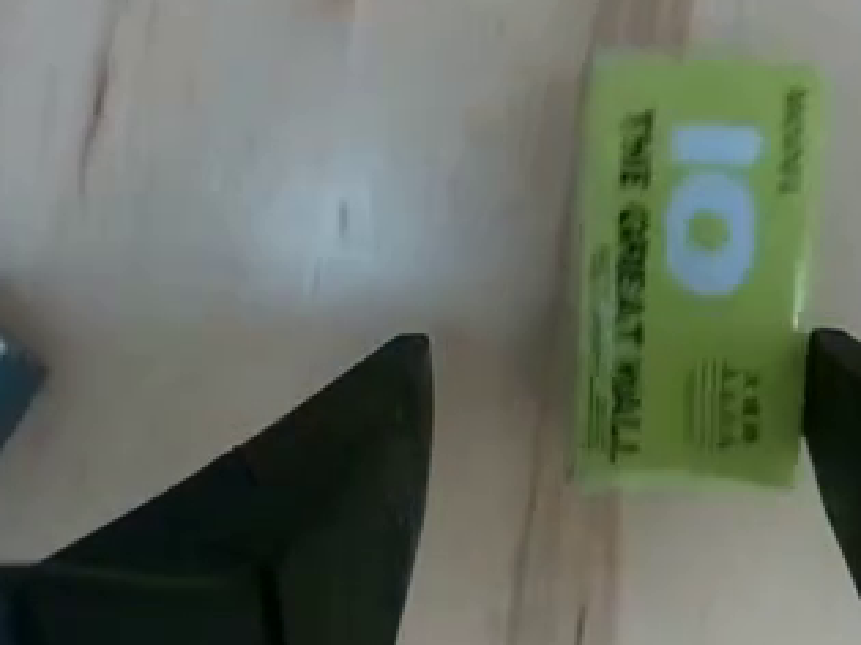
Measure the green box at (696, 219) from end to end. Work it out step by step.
Actual span ≈ 4.9 cm
Edges: (683, 484), (705, 61)
Apparent span = √((705 − 683)² + (484 − 61)²) = 424 px
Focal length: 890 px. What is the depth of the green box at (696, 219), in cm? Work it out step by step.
Depth = focal length × actual span ÷ apparent span = 890 × 4.9 ÷ 424 = 10.3 cm
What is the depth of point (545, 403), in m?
0.11
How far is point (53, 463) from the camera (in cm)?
11.3
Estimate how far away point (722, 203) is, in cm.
10.1
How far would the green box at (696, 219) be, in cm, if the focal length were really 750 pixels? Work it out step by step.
Depth = focal length × actual span ÷ apparent span = 750 × 4.9 ÷ 424 = 8.7 cm
